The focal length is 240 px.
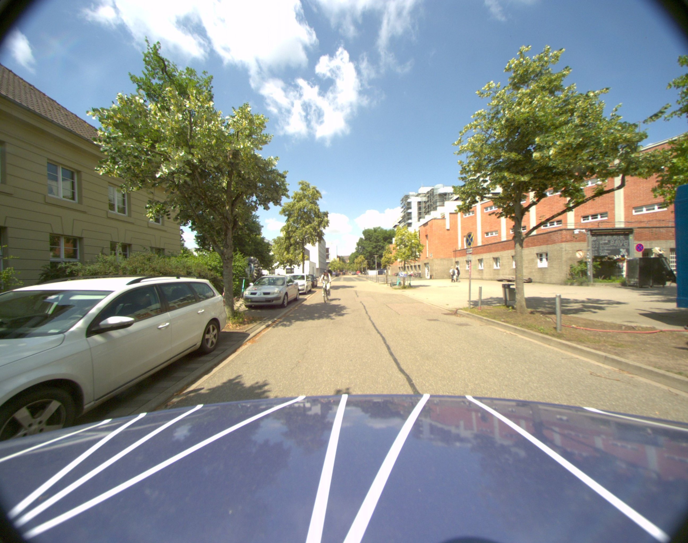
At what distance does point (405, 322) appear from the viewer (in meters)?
8.14

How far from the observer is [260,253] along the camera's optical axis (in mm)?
28281

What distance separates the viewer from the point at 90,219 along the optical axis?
11799mm

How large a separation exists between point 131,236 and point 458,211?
56.7 feet

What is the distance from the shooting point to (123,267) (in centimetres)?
870

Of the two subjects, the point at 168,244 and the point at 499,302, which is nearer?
the point at 499,302

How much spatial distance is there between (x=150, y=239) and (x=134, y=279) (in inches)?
338

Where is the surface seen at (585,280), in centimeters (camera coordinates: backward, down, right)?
(-1664, 41, 1656)

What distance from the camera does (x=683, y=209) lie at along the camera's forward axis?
4.97 metres

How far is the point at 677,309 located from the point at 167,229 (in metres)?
23.2

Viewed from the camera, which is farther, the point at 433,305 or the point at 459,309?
the point at 433,305

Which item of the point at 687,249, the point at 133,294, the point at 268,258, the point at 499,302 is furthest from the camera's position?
the point at 268,258

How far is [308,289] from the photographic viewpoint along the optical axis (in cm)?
1704

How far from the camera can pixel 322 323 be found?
793cm

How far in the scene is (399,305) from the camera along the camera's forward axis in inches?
488

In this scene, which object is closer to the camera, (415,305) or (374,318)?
(374,318)

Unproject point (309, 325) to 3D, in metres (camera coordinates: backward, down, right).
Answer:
(-7.78, 1.64, -1.15)

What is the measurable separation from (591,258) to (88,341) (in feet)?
77.8

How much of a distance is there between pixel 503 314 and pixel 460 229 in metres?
30.1

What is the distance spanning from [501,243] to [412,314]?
67.1ft

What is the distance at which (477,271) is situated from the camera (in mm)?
29517

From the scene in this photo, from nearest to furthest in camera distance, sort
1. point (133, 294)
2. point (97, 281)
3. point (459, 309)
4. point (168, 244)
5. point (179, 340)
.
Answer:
point (133, 294) < point (179, 340) < point (97, 281) < point (459, 309) < point (168, 244)

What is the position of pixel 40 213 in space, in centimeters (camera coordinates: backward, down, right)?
(-983, -248, -1242)
